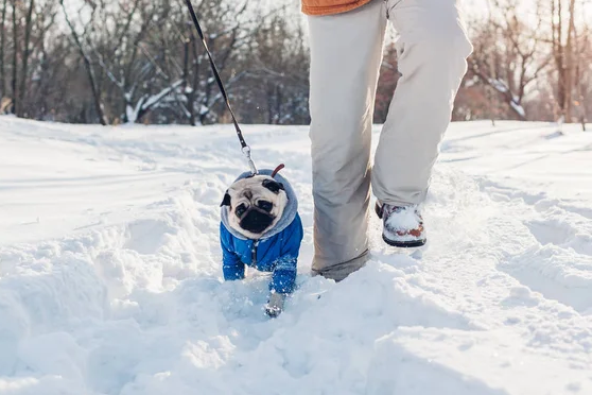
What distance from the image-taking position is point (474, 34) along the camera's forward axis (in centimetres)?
2040

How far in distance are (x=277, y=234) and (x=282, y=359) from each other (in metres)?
0.61

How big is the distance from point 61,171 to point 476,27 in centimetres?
1929

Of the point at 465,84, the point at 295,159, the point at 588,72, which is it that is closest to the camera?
the point at 295,159

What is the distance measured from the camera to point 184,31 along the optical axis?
18.5 metres

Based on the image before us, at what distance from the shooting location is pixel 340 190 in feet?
6.70

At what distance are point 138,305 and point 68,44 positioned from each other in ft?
84.3

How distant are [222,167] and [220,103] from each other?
62.4ft

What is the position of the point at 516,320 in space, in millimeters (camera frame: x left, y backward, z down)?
(-543, -1357, 302)

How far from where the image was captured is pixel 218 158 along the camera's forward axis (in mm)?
6154

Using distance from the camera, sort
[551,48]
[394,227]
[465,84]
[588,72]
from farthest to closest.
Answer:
1. [588,72]
2. [465,84]
3. [551,48]
4. [394,227]

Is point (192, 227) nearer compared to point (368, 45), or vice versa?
point (368, 45)

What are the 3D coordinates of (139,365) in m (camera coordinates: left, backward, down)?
(0.37, -1.29, 0.40)

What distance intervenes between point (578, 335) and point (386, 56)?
19.3 m

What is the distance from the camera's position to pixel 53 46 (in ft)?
83.2

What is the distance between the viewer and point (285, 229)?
76.9 inches

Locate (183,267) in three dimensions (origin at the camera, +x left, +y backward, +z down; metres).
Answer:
(0.44, -2.13, 0.27)

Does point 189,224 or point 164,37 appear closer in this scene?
point 189,224

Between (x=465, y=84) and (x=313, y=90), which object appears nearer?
(x=313, y=90)

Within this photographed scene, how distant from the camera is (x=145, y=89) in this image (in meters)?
24.2

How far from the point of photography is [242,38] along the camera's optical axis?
61.6ft

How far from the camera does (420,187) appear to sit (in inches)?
73.6

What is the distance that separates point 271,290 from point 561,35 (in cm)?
1630
